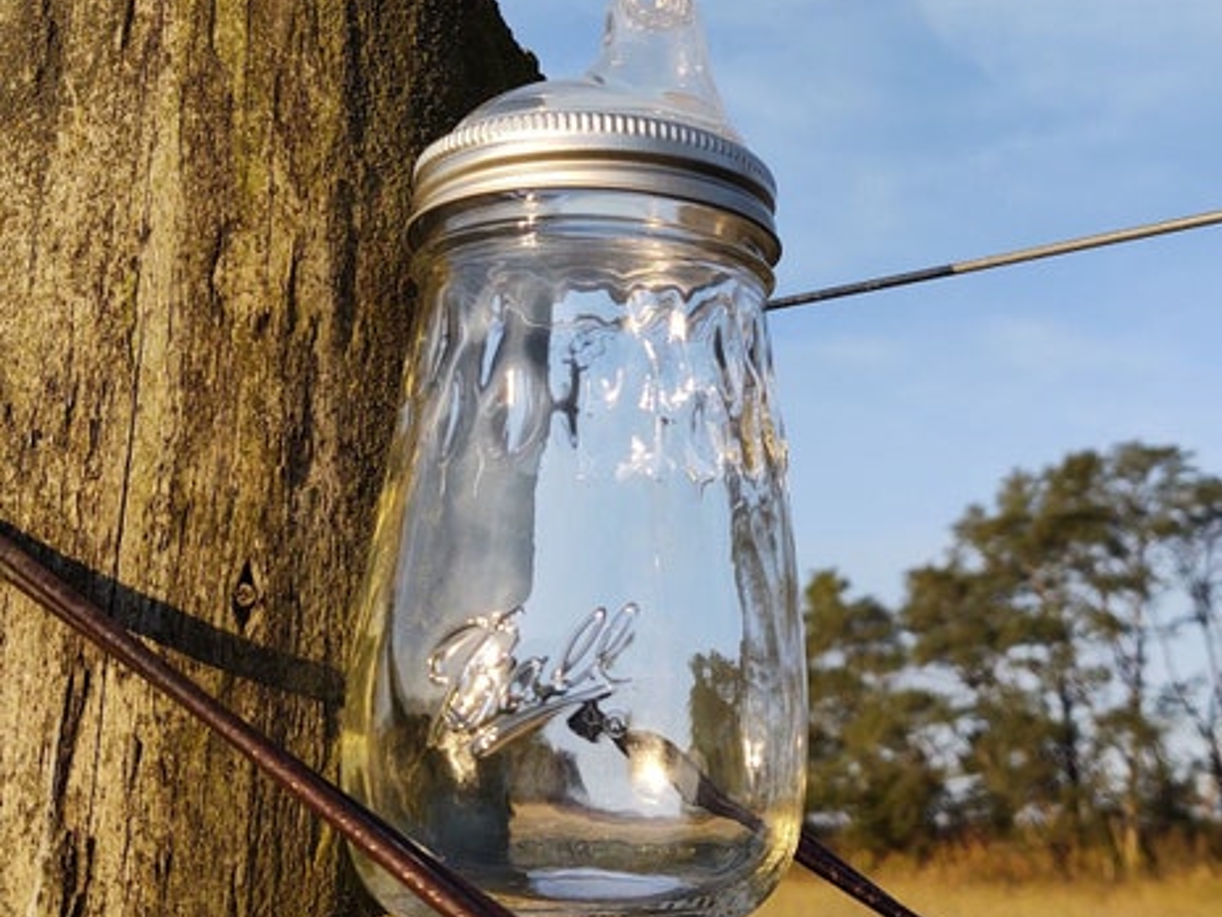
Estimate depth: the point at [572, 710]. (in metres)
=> 0.435 m
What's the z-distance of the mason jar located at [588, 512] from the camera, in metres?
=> 0.446 m
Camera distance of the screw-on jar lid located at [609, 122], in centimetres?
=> 45.6 cm
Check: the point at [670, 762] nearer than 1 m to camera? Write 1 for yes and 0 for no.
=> 1
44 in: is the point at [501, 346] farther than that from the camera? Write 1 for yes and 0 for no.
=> 0
